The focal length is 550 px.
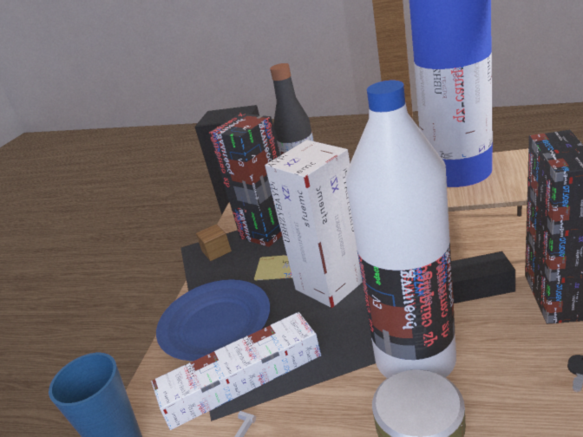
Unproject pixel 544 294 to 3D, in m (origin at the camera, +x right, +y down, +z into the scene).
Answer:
(0.276, 0.083, 0.608)

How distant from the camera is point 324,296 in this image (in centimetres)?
70.6

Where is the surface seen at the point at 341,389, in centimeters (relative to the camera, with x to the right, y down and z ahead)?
(5.4, 18.4, 59.4)

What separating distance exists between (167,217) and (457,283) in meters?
2.292

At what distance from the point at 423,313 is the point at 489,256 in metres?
0.201

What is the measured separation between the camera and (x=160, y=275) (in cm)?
235.8

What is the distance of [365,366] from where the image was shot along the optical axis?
2.016 ft

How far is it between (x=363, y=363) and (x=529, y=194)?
26.4cm

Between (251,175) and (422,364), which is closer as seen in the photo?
(422,364)

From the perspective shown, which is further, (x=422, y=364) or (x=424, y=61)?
(x=424, y=61)

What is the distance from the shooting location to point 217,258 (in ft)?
2.799

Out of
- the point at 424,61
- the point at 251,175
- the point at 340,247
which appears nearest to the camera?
the point at 424,61

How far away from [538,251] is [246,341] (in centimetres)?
33.9

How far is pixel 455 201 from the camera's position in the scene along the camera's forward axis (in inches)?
26.72

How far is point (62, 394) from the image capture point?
53.9 centimetres

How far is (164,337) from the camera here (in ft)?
2.291

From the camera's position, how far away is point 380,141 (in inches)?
18.02

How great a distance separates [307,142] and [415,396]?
1.052 feet

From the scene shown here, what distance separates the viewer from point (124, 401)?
1.778 ft

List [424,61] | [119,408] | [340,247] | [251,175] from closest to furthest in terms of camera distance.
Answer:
[119,408] < [424,61] < [340,247] < [251,175]

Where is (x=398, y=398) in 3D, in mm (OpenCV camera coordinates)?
(102, 172, 528)

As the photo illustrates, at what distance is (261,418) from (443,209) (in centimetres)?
29.1
